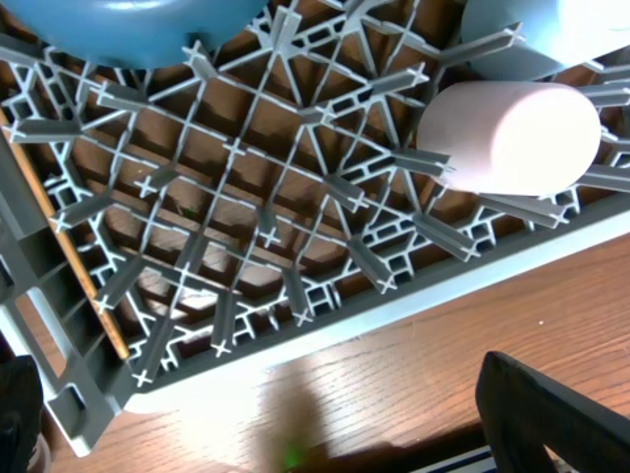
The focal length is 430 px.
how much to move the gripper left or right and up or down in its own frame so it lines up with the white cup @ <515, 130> Right 12.9 cm; up 3.0 cm.
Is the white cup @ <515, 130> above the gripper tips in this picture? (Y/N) Y.
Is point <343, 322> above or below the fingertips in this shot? Above.
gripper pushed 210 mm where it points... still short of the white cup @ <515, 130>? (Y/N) N.
